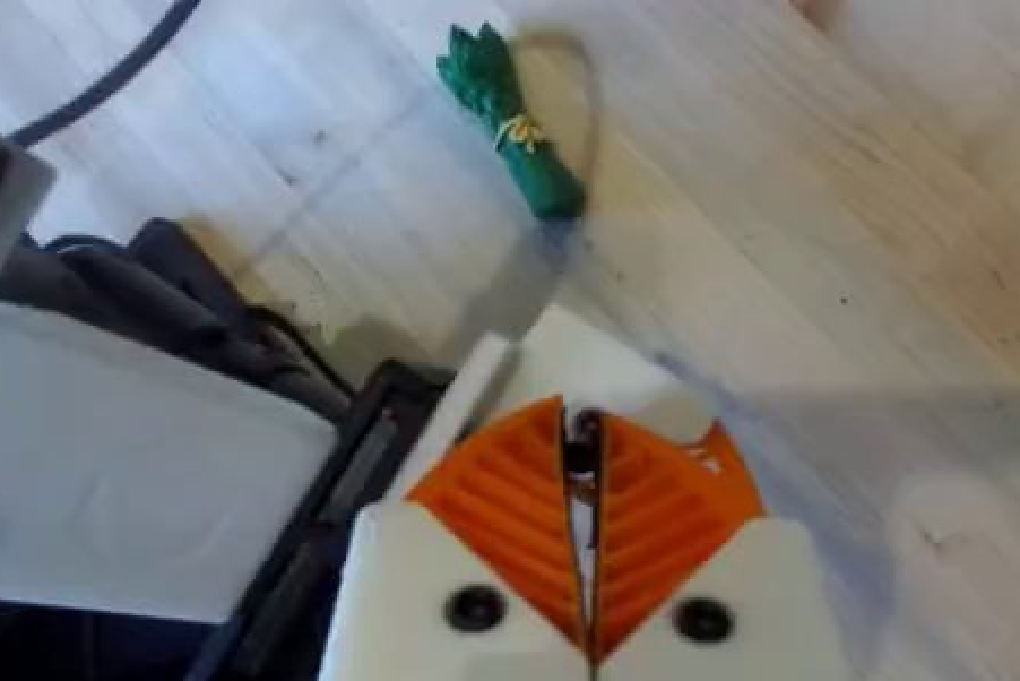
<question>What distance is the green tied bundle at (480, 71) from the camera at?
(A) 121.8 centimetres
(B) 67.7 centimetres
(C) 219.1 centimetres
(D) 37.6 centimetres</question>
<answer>(D) 37.6 centimetres</answer>
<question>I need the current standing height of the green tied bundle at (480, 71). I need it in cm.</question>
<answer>2.6 centimetres</answer>
